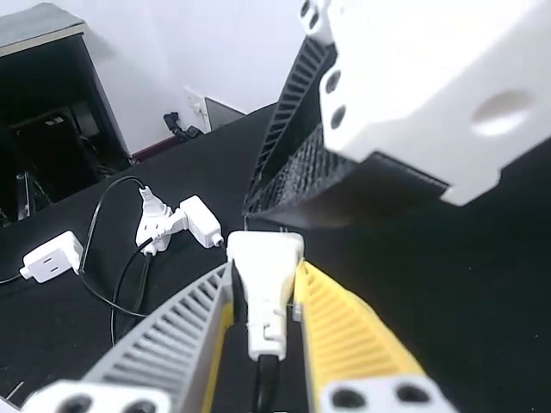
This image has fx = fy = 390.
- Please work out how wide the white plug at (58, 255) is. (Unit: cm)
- From the image, the width of the white plug at (58, 255) is estimated at 3.3 cm.
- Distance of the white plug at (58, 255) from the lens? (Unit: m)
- The white plug at (58, 255) lies at roughly 0.382 m from the camera.
